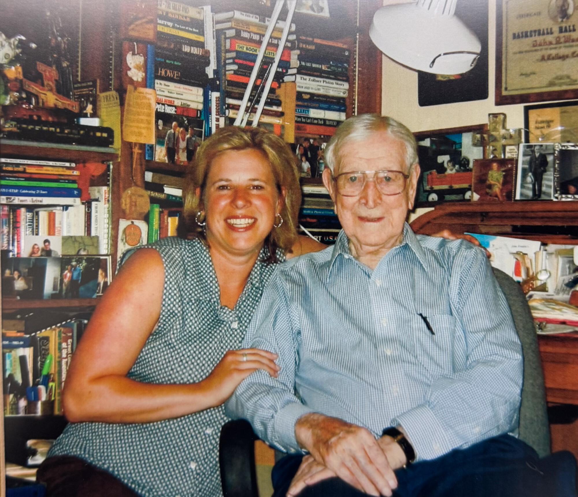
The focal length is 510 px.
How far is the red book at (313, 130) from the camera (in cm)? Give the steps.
Opposite edges: (294, 129), (335, 131)
Physical size parallel to the image plane ≈ 20.5 cm
Size in pixels = √((335 - 294)² + (131 - 129)²) = 41 px
Distance from the camera = focal length × physical size / size in pixels = 510 × 20.5 / 41 = 255.0 cm
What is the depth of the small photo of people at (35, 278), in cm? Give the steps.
Opposite edges: (2, 278), (60, 278)
Physical size parallel to the image plane ≈ 22.4 cm
Size in pixels = 60 - 2 = 58 px
Distance from the camera = focal length × physical size / size in pixels = 510 × 22.4 / 58 = 197.0 cm
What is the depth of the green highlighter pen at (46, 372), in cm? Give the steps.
Opposite edges: (49, 353), (43, 386)
Physical size parallel to the image plane ≈ 12.7 cm
Size in pixels = √((49 - 43)² + (386 - 353)²) = 34 px
Distance from the camera = focal length × physical size / size in pixels = 510 × 12.7 / 34 = 190.5 cm
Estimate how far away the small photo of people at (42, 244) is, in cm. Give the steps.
Opposite edges: (23, 246), (61, 246)
Physical size parallel to the image plane ≈ 14.9 cm
Size in pixels = 61 - 23 = 38 px
Distance from the camera = focal length × physical size / size in pixels = 510 × 14.9 / 38 = 200.0 cm
